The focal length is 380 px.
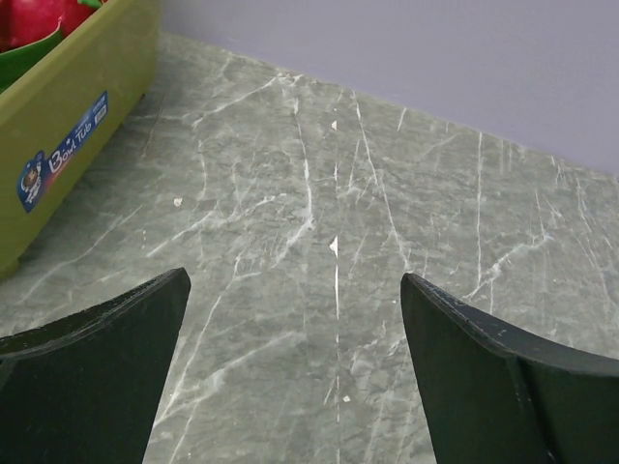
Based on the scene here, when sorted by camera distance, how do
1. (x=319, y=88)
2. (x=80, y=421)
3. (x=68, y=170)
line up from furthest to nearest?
(x=319, y=88) > (x=68, y=170) > (x=80, y=421)

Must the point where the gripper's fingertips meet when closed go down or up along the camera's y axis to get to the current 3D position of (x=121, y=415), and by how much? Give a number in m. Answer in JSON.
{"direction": "down", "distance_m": 0.029}

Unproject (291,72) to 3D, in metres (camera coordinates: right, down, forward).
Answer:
(-0.025, -0.243, 0.564)

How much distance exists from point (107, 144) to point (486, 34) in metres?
0.50

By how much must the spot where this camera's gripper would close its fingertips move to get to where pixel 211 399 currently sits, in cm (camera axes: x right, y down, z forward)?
(-7.5, 12.1, 16.6)

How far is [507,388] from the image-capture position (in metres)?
0.07

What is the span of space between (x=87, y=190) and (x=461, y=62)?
52.1 centimetres

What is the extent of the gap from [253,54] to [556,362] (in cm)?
57.8

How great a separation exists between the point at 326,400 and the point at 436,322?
0.27 metres

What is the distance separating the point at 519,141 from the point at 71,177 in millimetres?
693

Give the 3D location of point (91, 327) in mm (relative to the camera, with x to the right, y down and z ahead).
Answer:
(-51, 22, 87)

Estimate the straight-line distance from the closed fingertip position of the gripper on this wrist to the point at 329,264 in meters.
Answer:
0.27

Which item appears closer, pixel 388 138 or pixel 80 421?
pixel 80 421

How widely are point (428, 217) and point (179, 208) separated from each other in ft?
1.04

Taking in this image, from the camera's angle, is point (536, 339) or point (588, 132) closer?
point (536, 339)

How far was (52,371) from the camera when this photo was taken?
7.1 cm

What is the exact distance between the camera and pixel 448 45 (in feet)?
1.73

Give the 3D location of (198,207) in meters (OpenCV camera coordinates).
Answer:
(-0.116, -0.029, 0.401)

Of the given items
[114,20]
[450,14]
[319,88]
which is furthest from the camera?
[319,88]

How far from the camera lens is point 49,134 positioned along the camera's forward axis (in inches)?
10.17

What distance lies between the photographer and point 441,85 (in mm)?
585

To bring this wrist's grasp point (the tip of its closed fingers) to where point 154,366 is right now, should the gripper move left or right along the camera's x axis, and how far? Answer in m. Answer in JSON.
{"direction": "left", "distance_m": 0.042}

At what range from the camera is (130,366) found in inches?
3.99

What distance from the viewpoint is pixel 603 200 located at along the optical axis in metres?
0.68

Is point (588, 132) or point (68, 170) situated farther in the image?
point (588, 132)

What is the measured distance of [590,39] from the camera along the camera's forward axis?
510 mm

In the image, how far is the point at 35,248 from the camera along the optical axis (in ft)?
1.07
